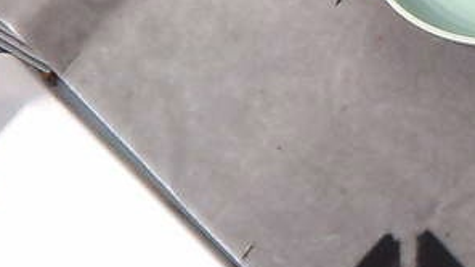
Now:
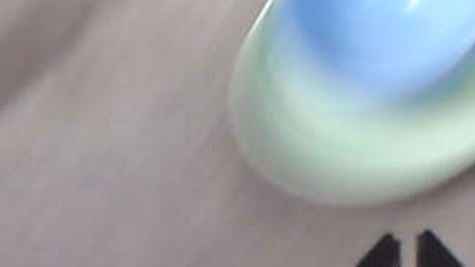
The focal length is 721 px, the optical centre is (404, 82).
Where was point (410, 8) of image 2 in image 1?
out of view
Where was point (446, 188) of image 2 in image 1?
out of view
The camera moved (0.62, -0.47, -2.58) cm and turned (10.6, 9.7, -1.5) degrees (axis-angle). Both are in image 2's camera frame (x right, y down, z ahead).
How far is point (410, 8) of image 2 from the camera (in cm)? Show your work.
Same point in image 1: out of view, so can't triangulate
Depth ≈ 46.9 cm
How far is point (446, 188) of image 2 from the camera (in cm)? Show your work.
Same point in image 1: out of view, so can't triangulate
Depth ≈ 40.3 cm
